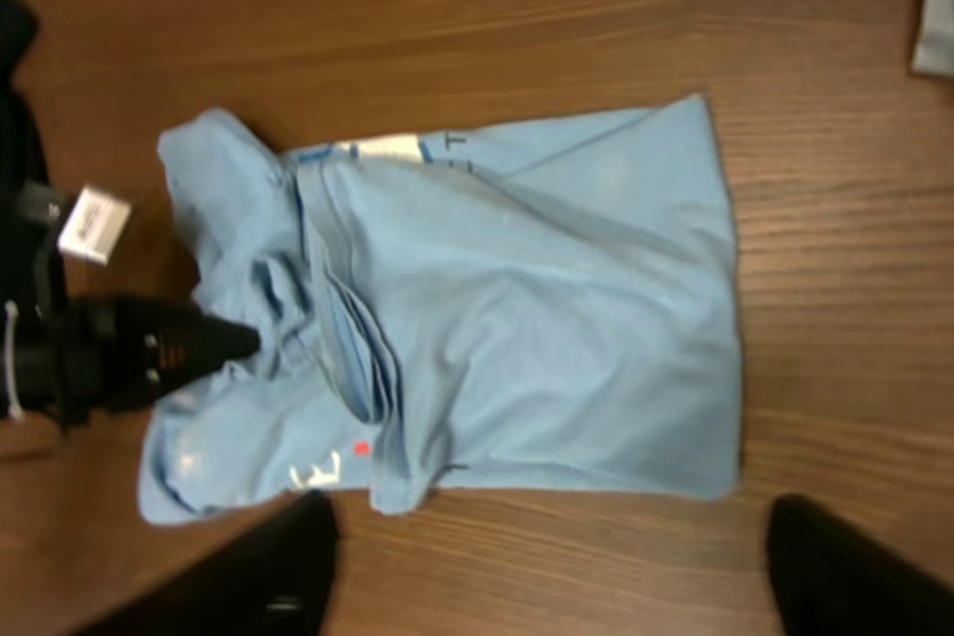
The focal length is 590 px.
fingertips to the cloth seen at [477, 281] along approach axis: 254 mm
the cloth seen at [477, 281] left-right offset: 46 mm to the left
